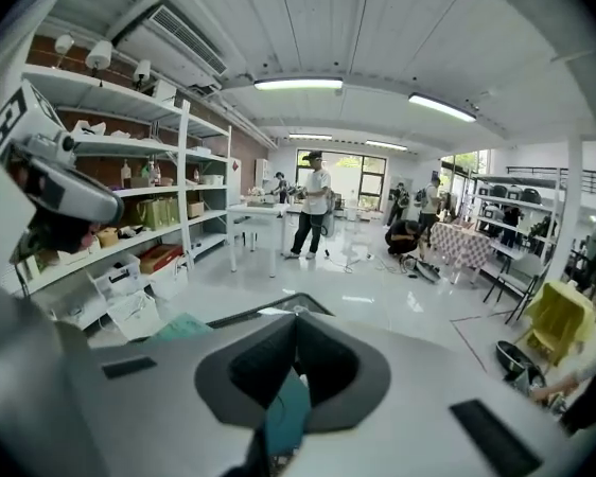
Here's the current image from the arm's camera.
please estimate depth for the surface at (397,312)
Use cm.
Around 139.5 cm.
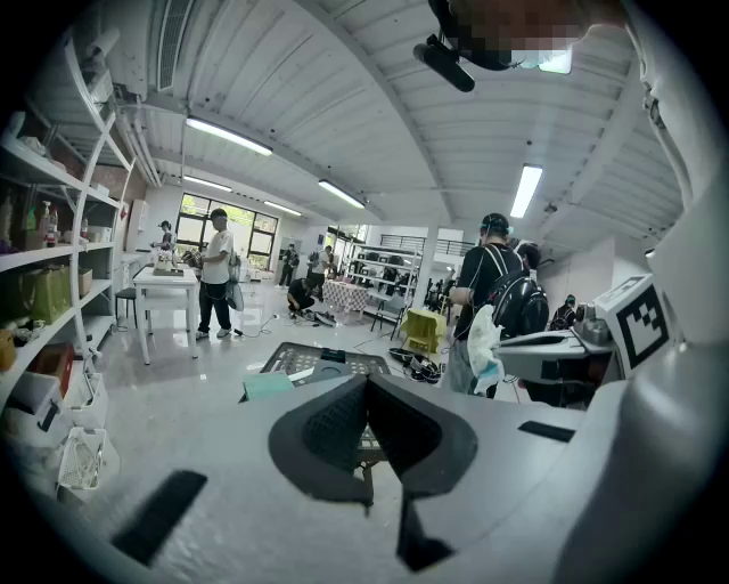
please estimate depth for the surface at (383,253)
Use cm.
Around 450.2 cm.
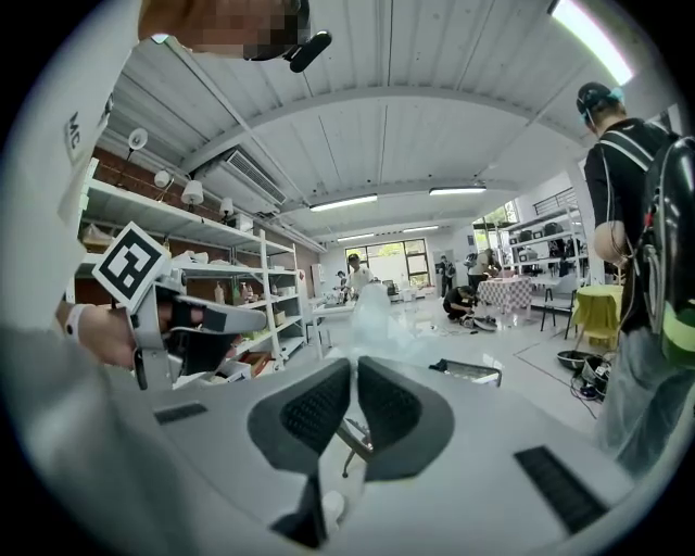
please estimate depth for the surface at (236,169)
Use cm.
Around 151.6 cm.
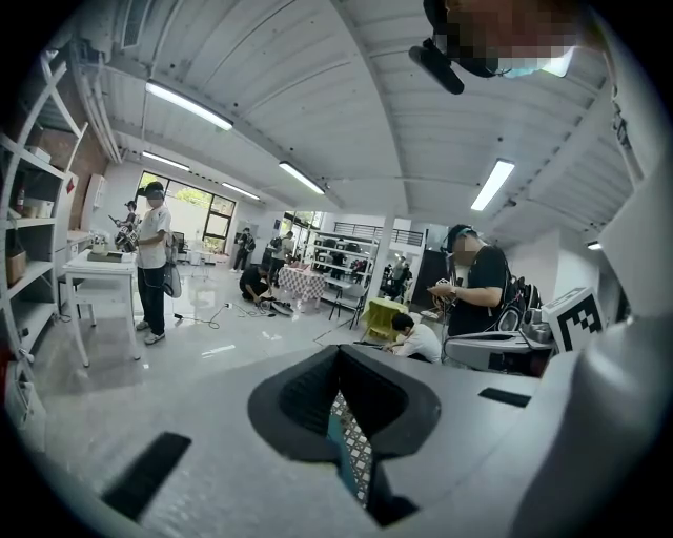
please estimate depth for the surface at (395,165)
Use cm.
Around 201.1 cm.
